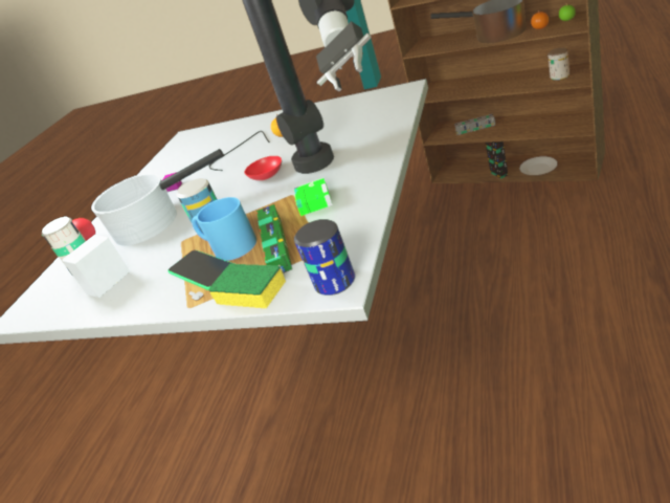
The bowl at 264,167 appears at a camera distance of 145 cm.
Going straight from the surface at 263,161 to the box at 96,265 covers 48 cm.
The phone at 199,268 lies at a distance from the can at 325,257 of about 35 cm.
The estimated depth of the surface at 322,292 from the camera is 96 cm.
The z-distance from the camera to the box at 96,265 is 118 cm.
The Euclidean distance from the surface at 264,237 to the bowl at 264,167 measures 39 cm.
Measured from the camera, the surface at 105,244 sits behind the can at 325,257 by 28 cm.
